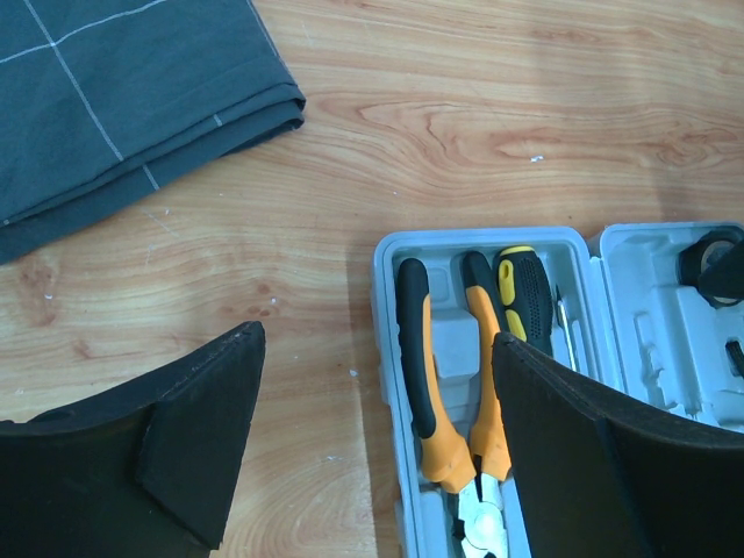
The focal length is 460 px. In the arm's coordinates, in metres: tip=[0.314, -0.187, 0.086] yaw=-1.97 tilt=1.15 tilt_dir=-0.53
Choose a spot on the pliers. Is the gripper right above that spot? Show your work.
Pliers: pixel (469, 476)
Spot straight below the gripper: (335, 357)
Error right in the picture ≈ 0.058 m
Error up in the picture ≈ -0.050 m
Picture right, in the arm's axes = (cos(yaw), sin(yaw)) = (cos(-1.97), sin(-1.97)) = (-0.389, -0.921)
Picture up, in the arm's axes = (-sin(yaw), cos(yaw)) = (0.921, -0.389)
Move = error right × picture right + error up × picture up = 0.058 × (-0.389, -0.921) + (-0.050) × (0.921, -0.389) = (-0.069, -0.034) m
Goal = tip + move = (0.314, -0.187) + (-0.069, -0.034) = (0.245, -0.221) m
Length of the move = √((-0.069)² + (-0.034)²) = 0.077 m
Lined up (within 0.02 m)? 0.077 ≥ 0.02, so no
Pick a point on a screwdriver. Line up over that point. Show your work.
Screwdriver: pixel (523, 278)
Spot straight below the gripper: (335, 357)
Error right in the picture ≈ 0.087 m
Error up in the picture ≈ 0.041 m
Picture right, in the arm's axes = (cos(yaw), sin(yaw)) = (cos(-1.97), sin(-1.97)) = (-0.389, -0.921)
Picture up, in the arm's axes = (-sin(yaw), cos(yaw)) = (0.921, -0.389)
Move = error right × picture right + error up × picture up = 0.087 × (-0.389, -0.921) + 0.041 × (0.921, -0.389) = (0.004, -0.096) m
Goal = tip + move = (0.314, -0.187) + (0.004, -0.096) = (0.318, -0.283) m
Length of the move = √(0.004² + (-0.096)²) = 0.096 m
Lined up before the move (within 0.02 m)? 0.096 ≥ 0.02, so no
